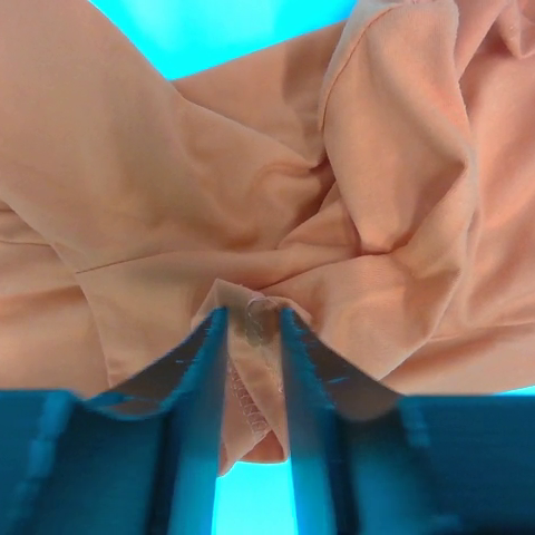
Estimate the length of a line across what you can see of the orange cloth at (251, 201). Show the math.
True size ≈ 16.6 cm
Opposite edges: (251, 55), (251, 459)
Size in pixels = 459 - 55 = 404 px
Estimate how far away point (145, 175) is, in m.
0.169
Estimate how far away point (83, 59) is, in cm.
15.7
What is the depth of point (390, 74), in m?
0.138
